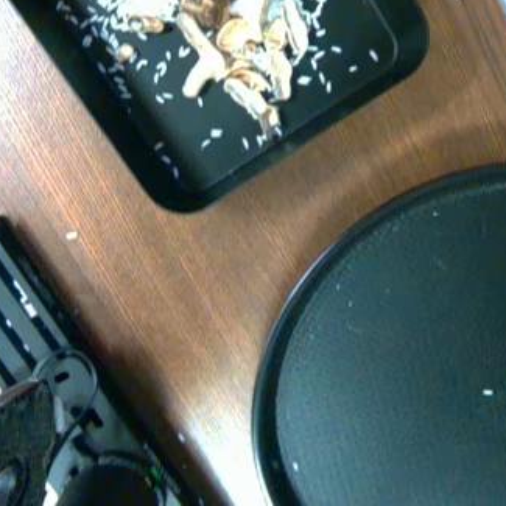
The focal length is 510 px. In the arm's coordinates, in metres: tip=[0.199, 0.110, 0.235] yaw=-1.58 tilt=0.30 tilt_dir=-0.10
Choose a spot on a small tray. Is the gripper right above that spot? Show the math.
Small tray: pixel (165, 164)
Going straight down, the gripper lands at: (295, 216)
Offset right in the image ≈ -0.084 m
Offset up in the image ≈ 0.034 m
Image right, in the arm's axes = (cos(yaw), sin(yaw)) = (cos(-1.58), sin(-1.58)) = (-0.009, -1.000)
Image up, in the arm's axes = (-sin(yaw), cos(yaw)) = (1.000, -0.009)
Move = offset right * image right + offset up * image up = -0.084 * (-0.009, -1.000) + 0.034 * (1.000, -0.009) = (0.035, 0.084) m
New position = tip + move = (0.199, 0.110) + (0.035, 0.084) = (0.234, 0.194) m
Distance to move = sqrt(0.035^2 + 0.084^2) = 0.091 m
Lined up (within 0.02 m)? 0.091 >= 0.02, so no
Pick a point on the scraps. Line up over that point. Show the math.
Scraps: pixel (228, 24)
Going straight down, the gripper lands at: (295, 216)
Offset right in the image ≈ -0.041 m
Offset up in the image ≈ 0.119 m
Image right, in the arm's axes = (cos(yaw), sin(yaw)) = (cos(-1.58), sin(-1.58)) = (-0.009, -1.000)
Image up, in the arm's axes = (-sin(yaw), cos(yaw)) = (1.000, -0.009)
Move = offset right * image right + offset up * image up = -0.041 * (-0.009, -1.000) + 0.119 * (1.000, -0.009) = (0.119, 0.040) m
New position = tip + move = (0.199, 0.110) + (0.119, 0.040) = (0.318, 0.150) m
Distance to move = sqrt(0.119^2 + 0.040^2) = 0.126 m
Already lined up (within 0.02 m)? 0.126 >= 0.02, so no
